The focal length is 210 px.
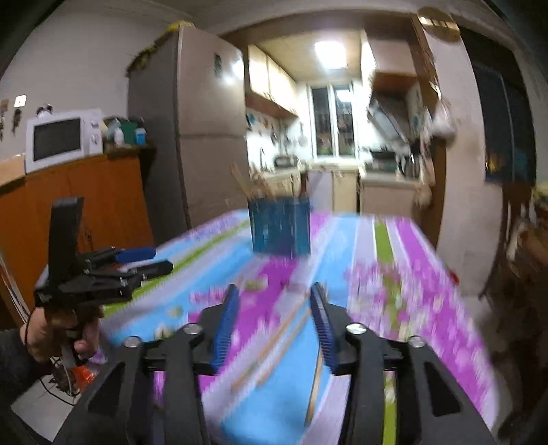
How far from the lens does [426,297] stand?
0.907ft

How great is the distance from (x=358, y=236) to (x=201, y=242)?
0.463 m

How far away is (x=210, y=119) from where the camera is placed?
3.180ft

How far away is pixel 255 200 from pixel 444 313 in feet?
1.421

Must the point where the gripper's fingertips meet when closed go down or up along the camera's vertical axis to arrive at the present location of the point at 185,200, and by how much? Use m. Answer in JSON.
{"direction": "up", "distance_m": 0.192}

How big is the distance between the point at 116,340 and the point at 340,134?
12.028 feet

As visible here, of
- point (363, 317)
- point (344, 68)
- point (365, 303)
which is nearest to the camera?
point (363, 317)

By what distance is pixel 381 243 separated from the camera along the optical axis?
512 mm

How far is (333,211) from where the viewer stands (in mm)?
3070

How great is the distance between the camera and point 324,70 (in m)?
2.364

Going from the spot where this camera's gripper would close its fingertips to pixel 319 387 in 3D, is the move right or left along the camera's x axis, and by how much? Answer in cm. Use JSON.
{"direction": "right", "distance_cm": 4.8}

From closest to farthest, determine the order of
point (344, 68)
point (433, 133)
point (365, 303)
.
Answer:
point (365, 303), point (433, 133), point (344, 68)

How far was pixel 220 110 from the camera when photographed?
101.9cm

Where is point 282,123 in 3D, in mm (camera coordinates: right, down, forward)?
(152, -1845, 3210)

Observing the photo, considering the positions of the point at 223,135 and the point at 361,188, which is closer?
the point at 223,135

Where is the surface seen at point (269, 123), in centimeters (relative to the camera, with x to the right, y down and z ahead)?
(-5.0, -168.0, 292.5)

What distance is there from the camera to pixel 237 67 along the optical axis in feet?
3.449

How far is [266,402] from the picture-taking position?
0.541 feet

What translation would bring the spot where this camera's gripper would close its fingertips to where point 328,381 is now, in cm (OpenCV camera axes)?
(5.9, 12.4, 5.4)

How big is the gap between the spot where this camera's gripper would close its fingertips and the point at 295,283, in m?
0.259

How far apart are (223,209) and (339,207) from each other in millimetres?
2241

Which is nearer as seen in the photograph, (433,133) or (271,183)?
(433,133)

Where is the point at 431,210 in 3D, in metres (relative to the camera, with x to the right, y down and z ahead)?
(1.105, -0.164, 1.160)

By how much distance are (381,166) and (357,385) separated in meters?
2.165

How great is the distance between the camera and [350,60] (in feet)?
6.283

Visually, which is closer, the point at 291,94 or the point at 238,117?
the point at 238,117

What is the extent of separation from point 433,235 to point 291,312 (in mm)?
1387
